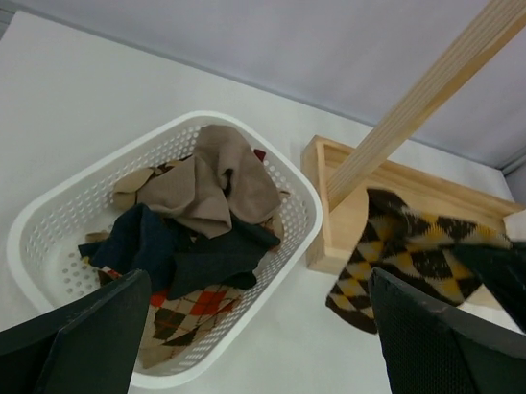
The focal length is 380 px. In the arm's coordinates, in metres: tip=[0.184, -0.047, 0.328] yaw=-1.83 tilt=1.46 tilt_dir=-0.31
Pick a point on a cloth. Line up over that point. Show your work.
Cloth: pixel (407, 242)
Spot straight below the gripper: (157, 384)
Error right in the image ≈ 0.153 m
Error up in the image ≈ 0.089 m
Image right, in the arm's axes = (cos(yaw), sin(yaw)) = (cos(-1.83), sin(-1.83)) = (-0.256, -0.967)
Image up, in the arm's axes = (-sin(yaw), cos(yaw)) = (0.967, -0.256)
Move = error right × image right + error up × image up = 0.153 × (-0.256, -0.967) + 0.089 × (0.967, -0.256) = (0.047, -0.171) m
New position = tip + move = (0.184, -0.047) + (0.047, -0.171) = (0.231, -0.218) m
Length of the move = √(0.047² + (-0.171)²) = 0.177 m
Lined up to begin with (within 0.02 m)? 0.177 ≥ 0.02, so no
